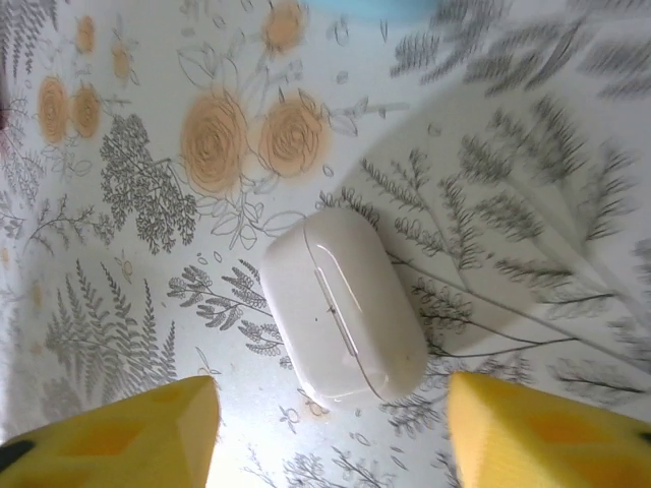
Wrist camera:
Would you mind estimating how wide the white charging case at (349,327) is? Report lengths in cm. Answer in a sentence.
Edge to edge, the white charging case at (349,327) spans 4.0 cm.

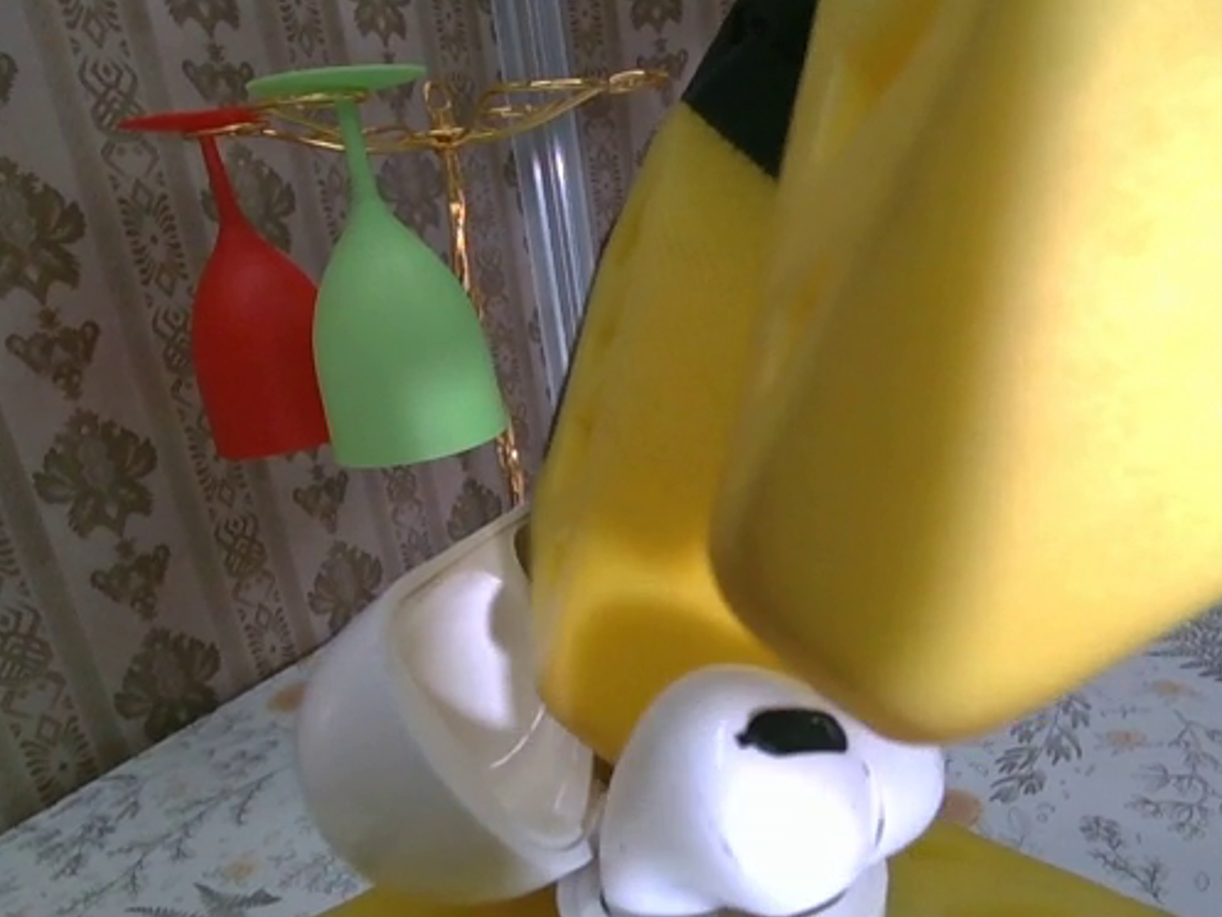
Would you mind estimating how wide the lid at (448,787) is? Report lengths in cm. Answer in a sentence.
Edge to edge, the lid at (448,787) spans 1.6 cm.

